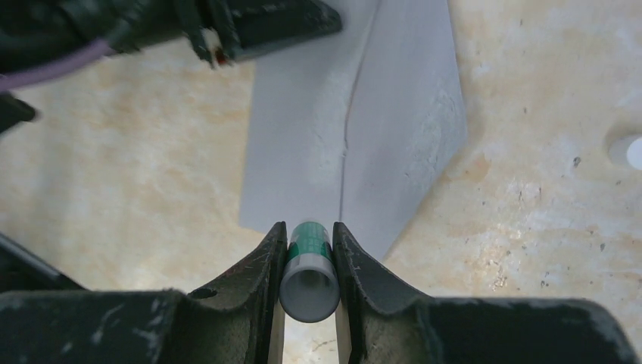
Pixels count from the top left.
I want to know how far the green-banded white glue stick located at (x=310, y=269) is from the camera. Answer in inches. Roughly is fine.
4 inches.
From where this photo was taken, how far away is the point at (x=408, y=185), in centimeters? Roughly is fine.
24 centimeters.
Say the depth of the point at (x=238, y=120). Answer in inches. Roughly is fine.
11 inches.
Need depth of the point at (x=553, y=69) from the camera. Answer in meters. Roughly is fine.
0.20 meters.
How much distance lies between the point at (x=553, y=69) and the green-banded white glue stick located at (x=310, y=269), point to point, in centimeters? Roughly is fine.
20 centimeters.
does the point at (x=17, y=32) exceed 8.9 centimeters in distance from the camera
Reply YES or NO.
YES.
